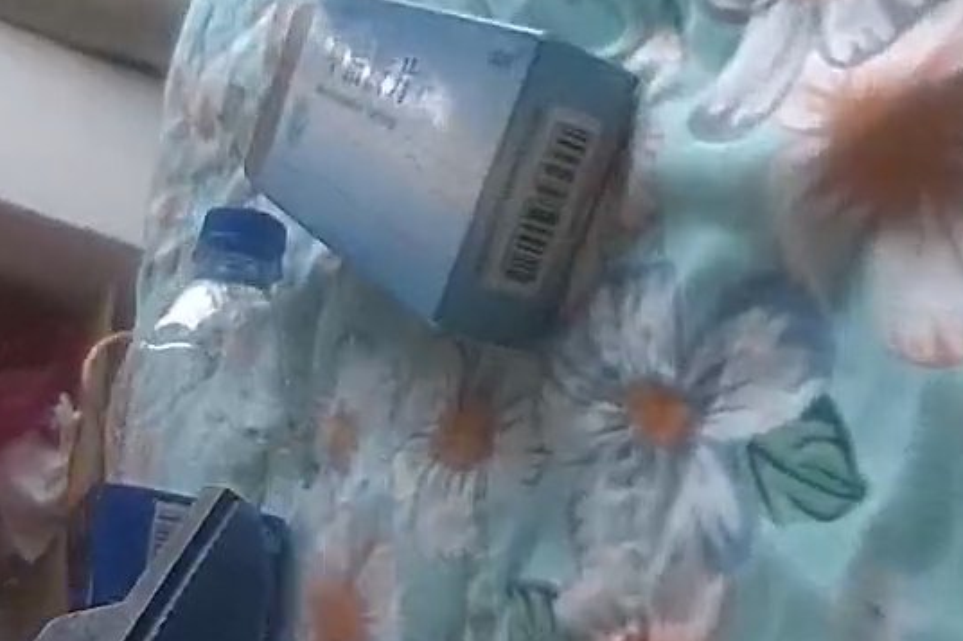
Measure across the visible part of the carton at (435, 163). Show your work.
Physical size ≈ 6.7 cm
Edge pixels: (391, 298), (484, 18)
Size in pixels = √((484 - 391)² + (298 - 18)²) = 295 px
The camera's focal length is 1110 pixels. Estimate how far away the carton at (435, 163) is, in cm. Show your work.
Depth = focal length · physical size / size in pixels = 1110 · 6.7 / 295 = 25.2 cm
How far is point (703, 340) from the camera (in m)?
0.200
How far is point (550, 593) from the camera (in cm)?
21.4
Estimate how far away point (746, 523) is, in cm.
18.0
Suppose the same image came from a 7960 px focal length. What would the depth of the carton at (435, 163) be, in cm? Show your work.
Depth = focal length · physical size / size in pixels = 7960 · 6.7 / 295 = 180.8 cm
